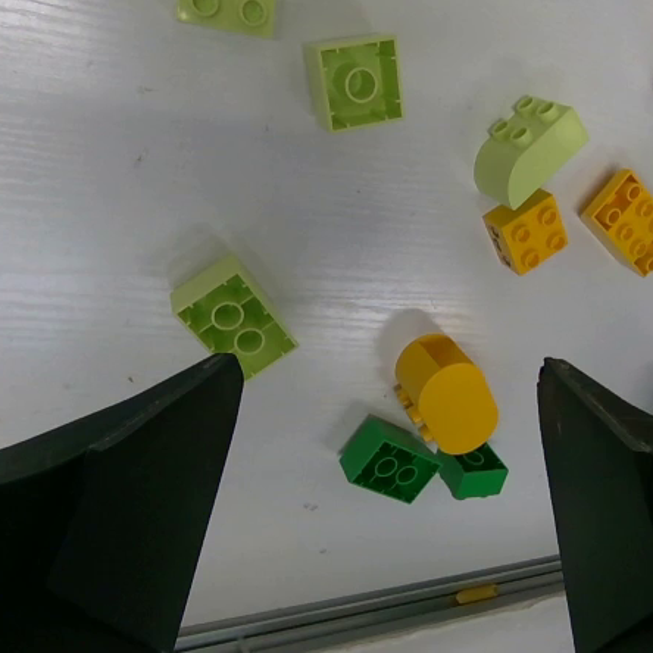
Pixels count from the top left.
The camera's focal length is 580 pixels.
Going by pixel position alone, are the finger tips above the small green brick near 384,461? yes
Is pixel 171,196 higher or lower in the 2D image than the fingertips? higher
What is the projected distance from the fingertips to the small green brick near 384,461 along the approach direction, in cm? 5.3cm
